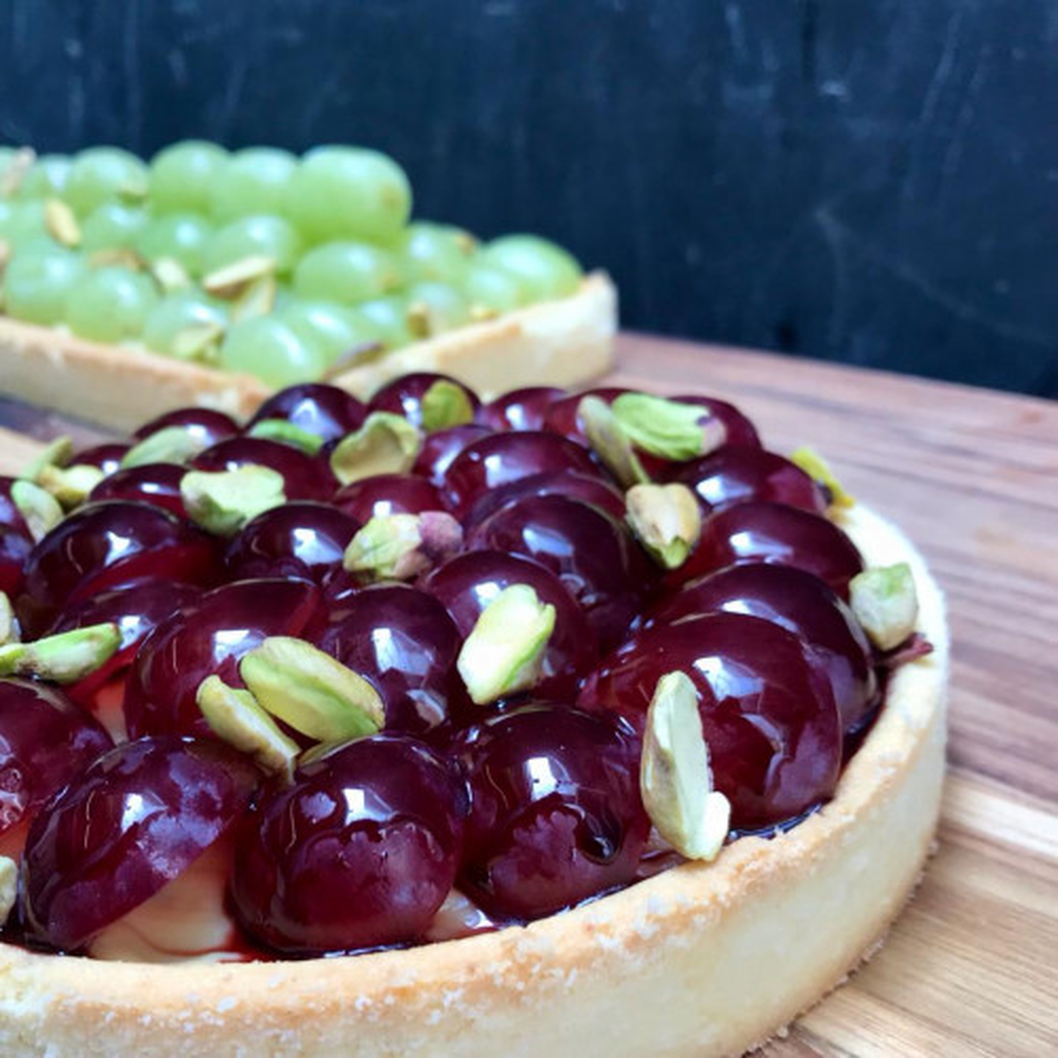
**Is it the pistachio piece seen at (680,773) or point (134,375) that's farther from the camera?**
point (134,375)

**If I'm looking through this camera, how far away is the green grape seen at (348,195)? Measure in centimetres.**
The camera is 38.6 cm from the green grape seen at (348,195).

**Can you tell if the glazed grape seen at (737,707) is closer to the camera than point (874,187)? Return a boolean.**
True

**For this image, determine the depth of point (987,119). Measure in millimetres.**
Maybe 374 mm.

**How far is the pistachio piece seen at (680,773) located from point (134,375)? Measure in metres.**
My estimate is 0.213 m.

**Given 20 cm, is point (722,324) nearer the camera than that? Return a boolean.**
False

